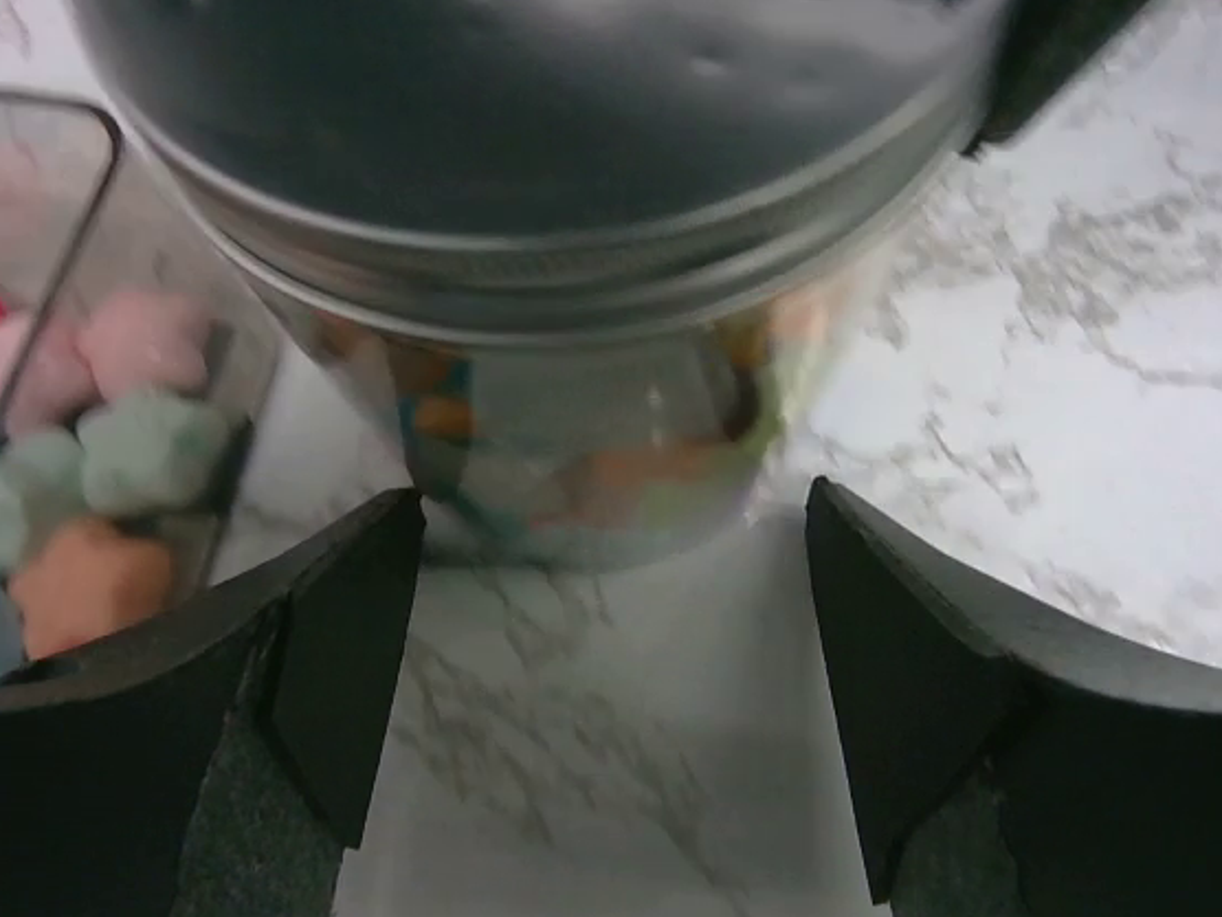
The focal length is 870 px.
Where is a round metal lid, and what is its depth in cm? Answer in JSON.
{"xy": [517, 56], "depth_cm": 6.4}
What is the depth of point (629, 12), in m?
0.07
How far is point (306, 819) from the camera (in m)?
0.10
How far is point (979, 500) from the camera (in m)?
0.15
